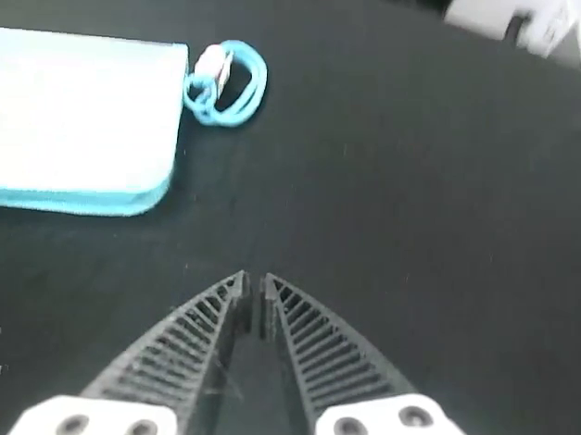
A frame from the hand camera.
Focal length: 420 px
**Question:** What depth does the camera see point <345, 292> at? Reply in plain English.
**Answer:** 24.4 centimetres from the camera.

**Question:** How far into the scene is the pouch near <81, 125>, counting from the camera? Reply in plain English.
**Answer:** I'd estimate 27.8 centimetres.

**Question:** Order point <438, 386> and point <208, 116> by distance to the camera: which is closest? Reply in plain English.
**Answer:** I'd say point <438, 386>.

